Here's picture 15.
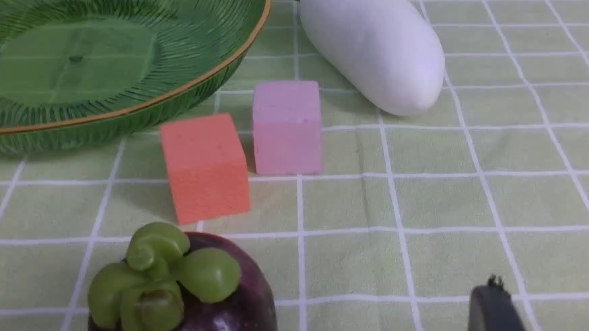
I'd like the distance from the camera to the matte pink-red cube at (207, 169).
27.5 cm.
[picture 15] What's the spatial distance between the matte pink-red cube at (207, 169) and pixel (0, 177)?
12.0 cm.
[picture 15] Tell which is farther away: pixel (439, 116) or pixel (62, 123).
Pixel (439, 116).
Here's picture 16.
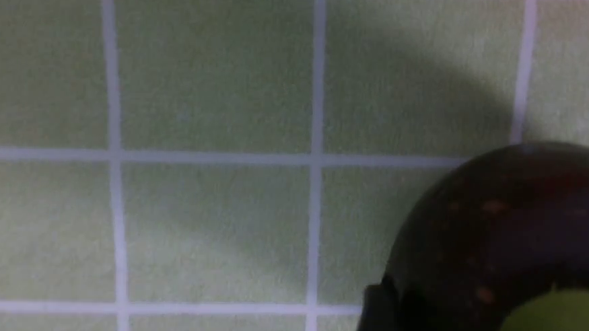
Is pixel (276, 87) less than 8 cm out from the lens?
No.
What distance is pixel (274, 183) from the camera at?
15.6 cm.
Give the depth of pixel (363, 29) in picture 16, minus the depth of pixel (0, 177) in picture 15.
-17.3 cm.
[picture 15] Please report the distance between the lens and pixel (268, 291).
22.5 cm.
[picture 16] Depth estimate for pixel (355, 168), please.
15.4 cm.
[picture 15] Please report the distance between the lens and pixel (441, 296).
25.9 cm.
